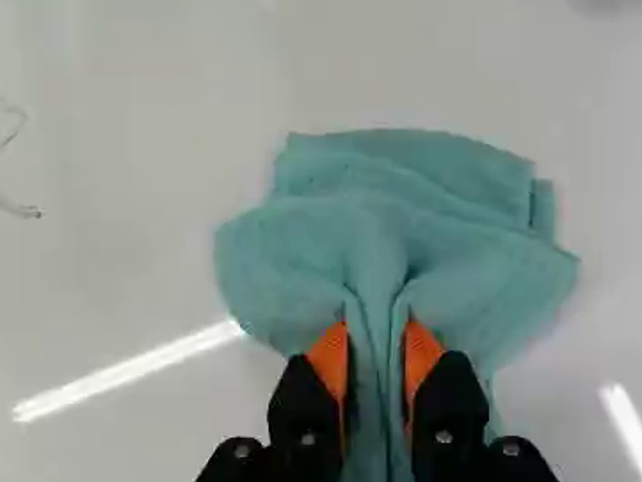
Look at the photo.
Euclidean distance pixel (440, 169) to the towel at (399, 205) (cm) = 3.9
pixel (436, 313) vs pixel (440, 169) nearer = pixel (436, 313)
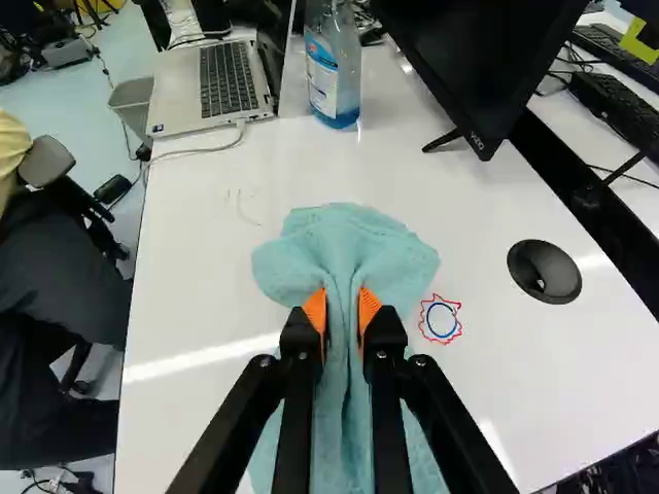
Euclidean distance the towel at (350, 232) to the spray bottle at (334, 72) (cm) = 29.4
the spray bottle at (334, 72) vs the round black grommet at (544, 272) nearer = round black grommet
